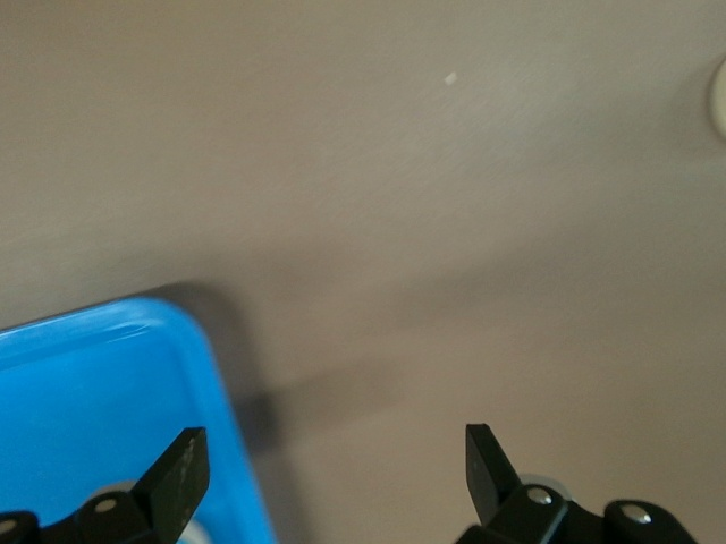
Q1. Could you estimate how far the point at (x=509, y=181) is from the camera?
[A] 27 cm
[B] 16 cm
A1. A

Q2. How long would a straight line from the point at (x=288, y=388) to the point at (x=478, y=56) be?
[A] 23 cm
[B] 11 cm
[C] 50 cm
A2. A

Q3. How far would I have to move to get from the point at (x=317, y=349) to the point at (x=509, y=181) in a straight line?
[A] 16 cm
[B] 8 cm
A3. A

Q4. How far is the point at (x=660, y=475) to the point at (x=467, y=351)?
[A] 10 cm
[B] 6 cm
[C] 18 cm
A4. C

